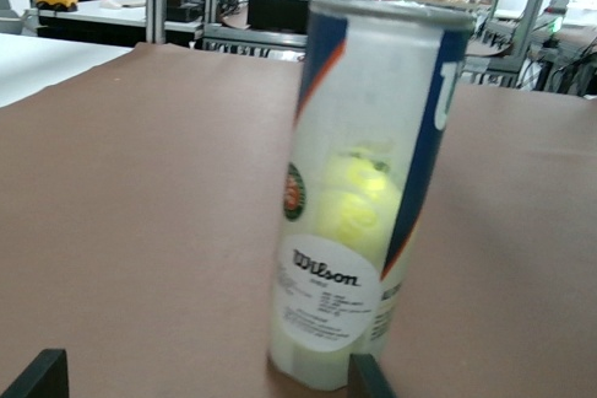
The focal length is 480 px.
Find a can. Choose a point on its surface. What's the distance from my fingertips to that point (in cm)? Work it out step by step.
Where the fingertips would meet: pixel (207, 379), depth ≈ 16.4 cm
Can: pixel (383, 59), depth ≈ 19.2 cm
Forward = object depth − fingertip depth = 19.2 − 16.4 = 2.8 cm
Right of the fingertips ≈ 6.9 cm
Down from the fingertips ≈ -11.9 cm
Distance = √(forward² + right² + down²) = √(2.8² + 6.9² + (-11.9)²) = 14.0 cm
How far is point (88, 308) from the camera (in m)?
0.328
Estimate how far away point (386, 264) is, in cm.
23.6
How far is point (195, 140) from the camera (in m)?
0.655
